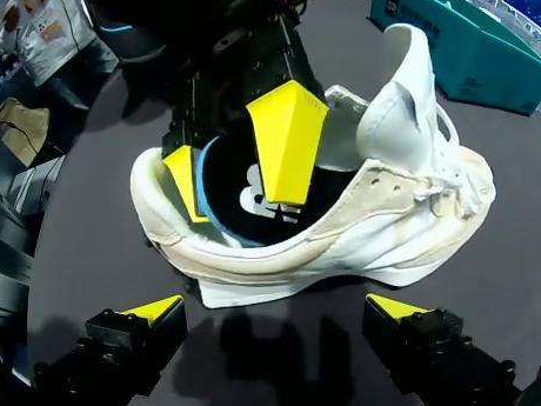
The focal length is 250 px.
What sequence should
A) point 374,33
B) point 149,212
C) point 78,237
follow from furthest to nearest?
point 374,33 > point 78,237 > point 149,212

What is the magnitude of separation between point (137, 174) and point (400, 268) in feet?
0.570

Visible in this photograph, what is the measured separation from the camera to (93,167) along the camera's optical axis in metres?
0.270

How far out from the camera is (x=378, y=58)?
357 mm

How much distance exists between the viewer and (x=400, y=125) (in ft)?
0.281

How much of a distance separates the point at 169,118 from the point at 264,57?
10.17 inches

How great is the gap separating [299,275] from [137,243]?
0.165 m

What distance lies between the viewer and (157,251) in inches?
8.23

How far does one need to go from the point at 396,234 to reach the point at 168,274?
0.180 metres

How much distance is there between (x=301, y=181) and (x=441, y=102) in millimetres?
359

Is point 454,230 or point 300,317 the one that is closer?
point 454,230

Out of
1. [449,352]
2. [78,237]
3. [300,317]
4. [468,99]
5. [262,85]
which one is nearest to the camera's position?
[449,352]

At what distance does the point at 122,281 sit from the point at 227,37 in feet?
0.705

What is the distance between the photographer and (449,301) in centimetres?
16.6

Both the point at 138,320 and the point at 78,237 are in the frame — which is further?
the point at 78,237

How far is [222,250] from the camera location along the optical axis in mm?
119

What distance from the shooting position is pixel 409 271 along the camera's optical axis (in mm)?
159

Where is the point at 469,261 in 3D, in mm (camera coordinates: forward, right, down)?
(180, 194, 56)

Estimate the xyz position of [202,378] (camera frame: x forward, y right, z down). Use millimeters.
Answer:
(154, -53, 136)

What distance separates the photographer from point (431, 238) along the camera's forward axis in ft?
0.460

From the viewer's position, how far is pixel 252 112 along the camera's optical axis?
82 millimetres

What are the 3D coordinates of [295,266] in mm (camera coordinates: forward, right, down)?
(121, 13, 31)

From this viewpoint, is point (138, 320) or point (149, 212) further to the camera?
point (149, 212)
